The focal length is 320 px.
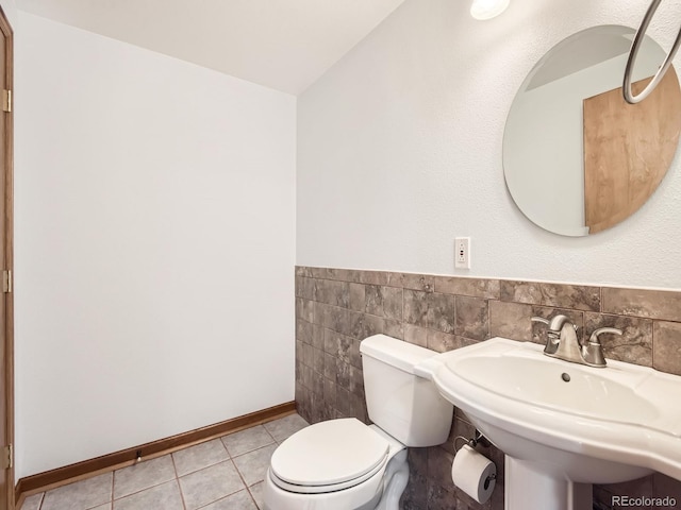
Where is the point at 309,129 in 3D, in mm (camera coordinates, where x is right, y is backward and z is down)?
(-224, -2271, -898)

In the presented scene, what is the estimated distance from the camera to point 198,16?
162cm

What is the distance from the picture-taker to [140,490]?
64.1 inches

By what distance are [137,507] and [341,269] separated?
5.04ft

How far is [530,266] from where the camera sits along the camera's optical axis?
1059 mm

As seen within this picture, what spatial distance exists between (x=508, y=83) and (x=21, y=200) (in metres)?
2.26

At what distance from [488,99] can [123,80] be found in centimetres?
196

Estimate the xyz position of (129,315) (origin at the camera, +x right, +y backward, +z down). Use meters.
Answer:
(-1.23, -1.85, 0.35)

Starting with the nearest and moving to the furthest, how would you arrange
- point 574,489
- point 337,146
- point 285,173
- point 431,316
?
1. point 574,489
2. point 431,316
3. point 337,146
4. point 285,173

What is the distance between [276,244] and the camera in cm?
235

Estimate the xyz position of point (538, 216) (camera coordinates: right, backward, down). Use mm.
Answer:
(647, -1040, -127)

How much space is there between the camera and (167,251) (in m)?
1.96

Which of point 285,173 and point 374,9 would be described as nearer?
point 374,9

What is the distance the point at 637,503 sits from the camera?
2.67 feet

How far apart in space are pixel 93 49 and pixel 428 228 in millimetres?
2053

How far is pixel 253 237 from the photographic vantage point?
2.26m

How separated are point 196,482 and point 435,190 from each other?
191cm

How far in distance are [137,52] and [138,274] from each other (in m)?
1.30

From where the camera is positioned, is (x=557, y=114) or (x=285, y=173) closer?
(x=557, y=114)

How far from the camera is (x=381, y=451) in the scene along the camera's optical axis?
3.95 feet

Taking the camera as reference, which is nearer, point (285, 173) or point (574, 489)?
point (574, 489)

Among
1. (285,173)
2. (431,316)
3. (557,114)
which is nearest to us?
(557,114)

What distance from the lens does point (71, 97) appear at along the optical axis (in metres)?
1.70
